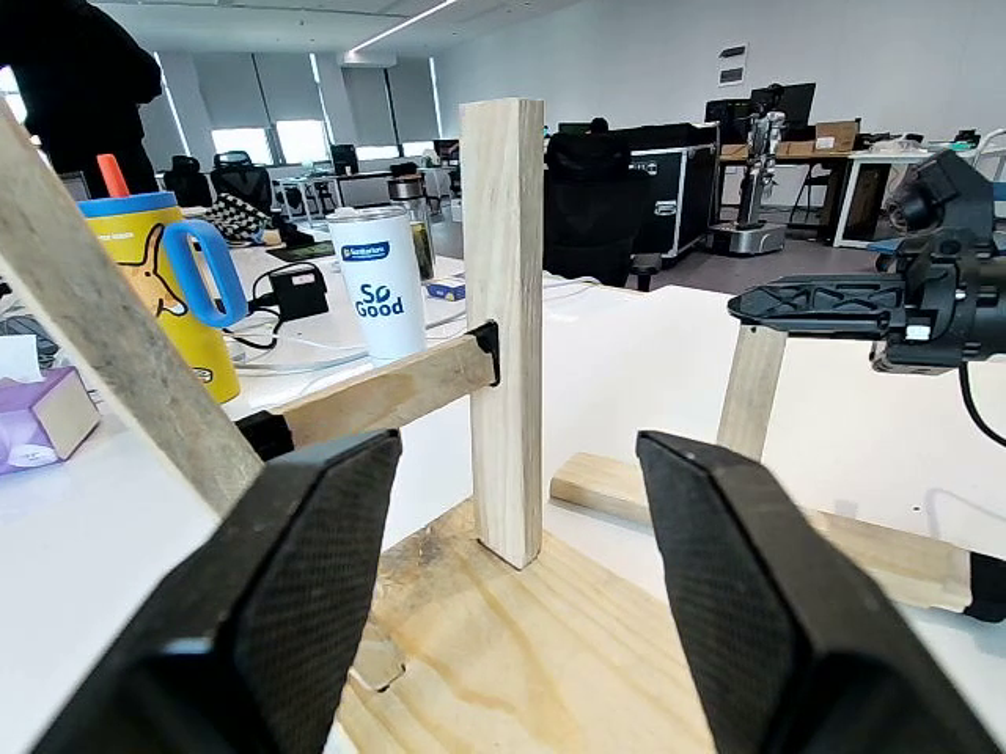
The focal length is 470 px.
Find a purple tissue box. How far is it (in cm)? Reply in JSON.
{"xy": [47, 417], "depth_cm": 42.1}
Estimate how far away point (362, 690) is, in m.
0.196
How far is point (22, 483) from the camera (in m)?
0.405
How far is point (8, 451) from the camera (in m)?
0.410
